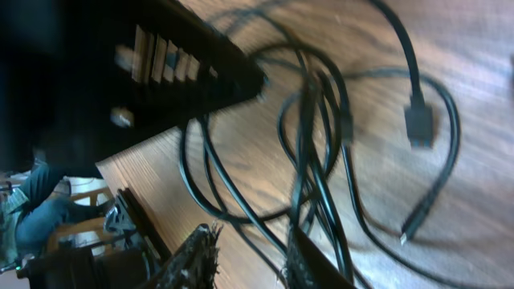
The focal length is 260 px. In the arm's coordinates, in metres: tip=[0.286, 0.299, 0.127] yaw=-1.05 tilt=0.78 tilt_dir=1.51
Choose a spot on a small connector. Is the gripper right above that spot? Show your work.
Small connector: at (418, 111)
Spot straight below the gripper: (368, 185)
Offset right in the picture ≈ 0.033 m
Offset up in the picture ≈ 0.054 m
Picture right, in the arm's axes = (cos(yaw), sin(yaw)) = (cos(-1.05), sin(-1.05)) = (0.498, -0.867)
Picture up, in the arm's axes = (-sin(yaw), cos(yaw)) = (0.867, 0.498)
Move = offset right · picture right + offset up · picture up = 0.033 · (0.498, -0.867) + 0.054 · (0.867, 0.498) = (0.063, -0.002) m
New position = tip + move = (0.286, 0.299) + (0.063, -0.002) = (0.349, 0.297) m
Length of the move = √(0.063² + (-0.002)²) = 0.063 m
Lined up (within 0.02 m)? 0.063 ≥ 0.02, so no
